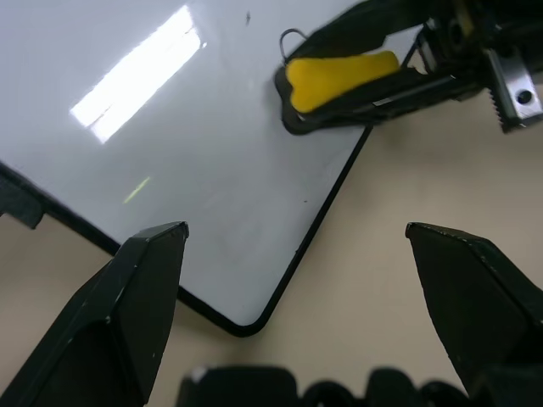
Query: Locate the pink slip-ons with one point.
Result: Not in this picture.
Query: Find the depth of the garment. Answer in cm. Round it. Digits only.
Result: Not in this picture.
